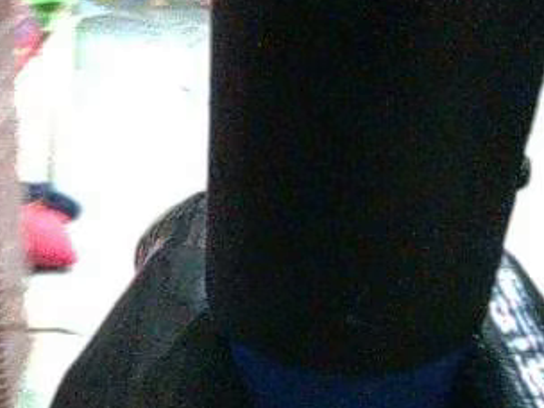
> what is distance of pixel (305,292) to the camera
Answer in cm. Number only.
6
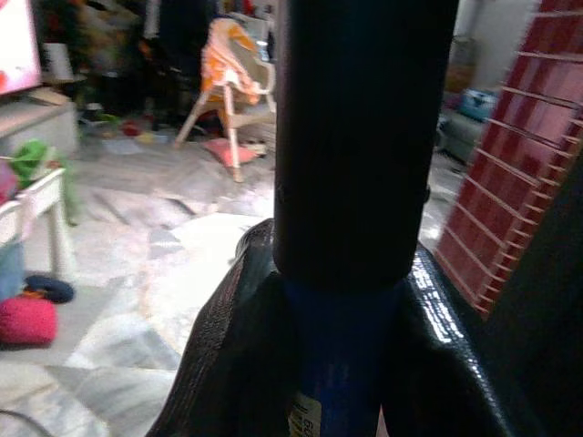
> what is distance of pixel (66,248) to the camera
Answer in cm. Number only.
117
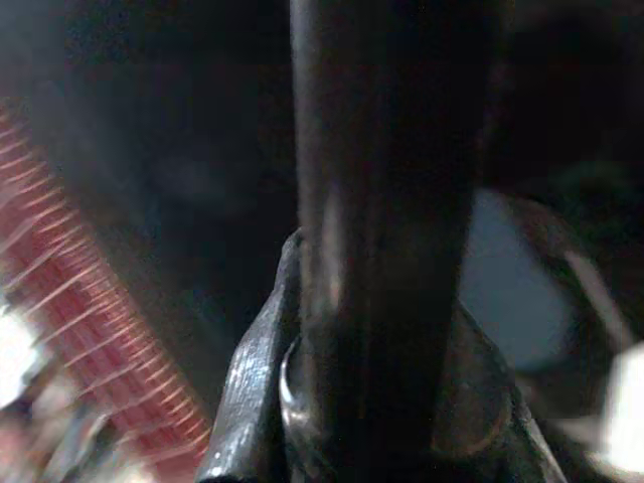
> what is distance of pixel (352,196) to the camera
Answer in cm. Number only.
6
